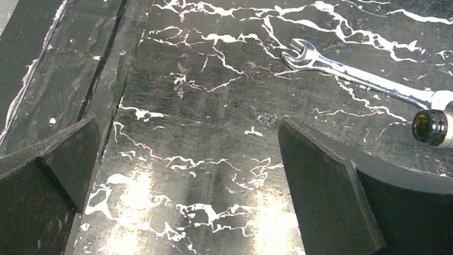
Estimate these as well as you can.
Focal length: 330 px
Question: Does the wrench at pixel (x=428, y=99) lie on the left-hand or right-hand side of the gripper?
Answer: Right.

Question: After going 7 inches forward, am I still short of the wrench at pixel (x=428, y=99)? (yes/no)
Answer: No.

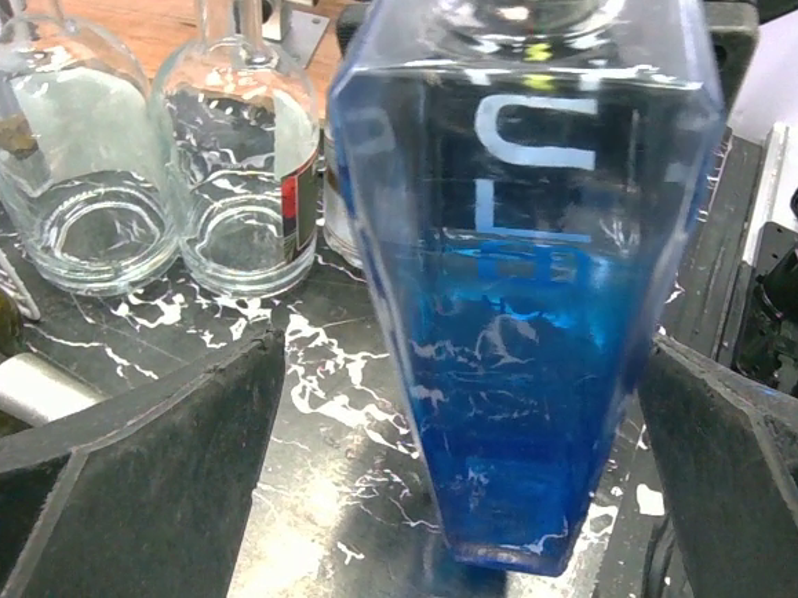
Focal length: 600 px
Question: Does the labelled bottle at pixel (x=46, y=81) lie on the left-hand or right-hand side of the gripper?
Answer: Left.

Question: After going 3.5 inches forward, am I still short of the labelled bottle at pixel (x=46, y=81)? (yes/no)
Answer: Yes.

